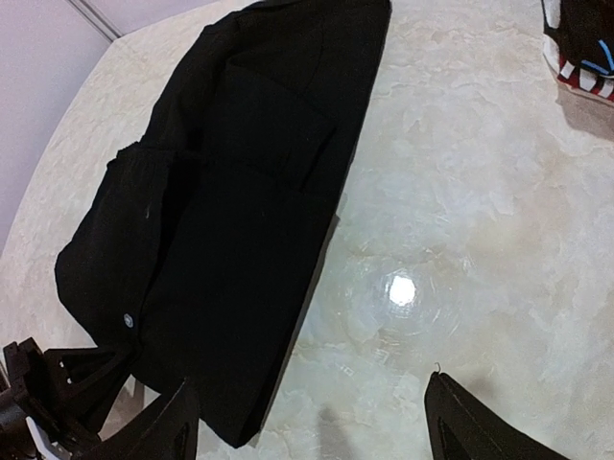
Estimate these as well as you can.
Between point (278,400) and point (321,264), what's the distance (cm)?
9.7cm
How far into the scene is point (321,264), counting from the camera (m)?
0.220m
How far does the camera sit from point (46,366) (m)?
0.180m
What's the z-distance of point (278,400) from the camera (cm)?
19.6cm
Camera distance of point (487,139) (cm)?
20.5cm
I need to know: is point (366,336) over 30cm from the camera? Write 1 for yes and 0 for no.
0
